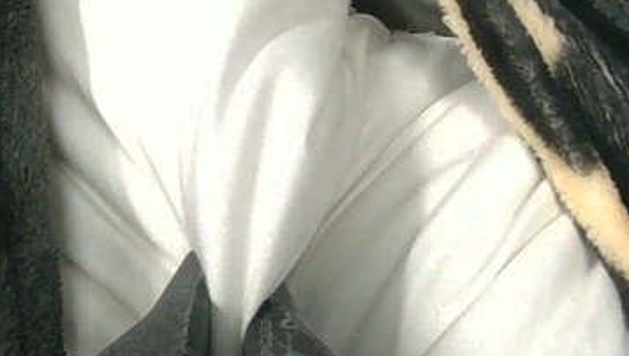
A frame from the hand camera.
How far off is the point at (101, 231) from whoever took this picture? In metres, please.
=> Roughly 0.151 m from the viewpoint.
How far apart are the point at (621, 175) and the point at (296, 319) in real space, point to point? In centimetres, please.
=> Around 7.4 cm, point to point.
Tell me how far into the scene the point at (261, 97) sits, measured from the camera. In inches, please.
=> About 5.6 in from the camera.
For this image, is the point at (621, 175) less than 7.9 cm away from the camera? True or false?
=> false
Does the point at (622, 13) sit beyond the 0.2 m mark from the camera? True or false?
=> false
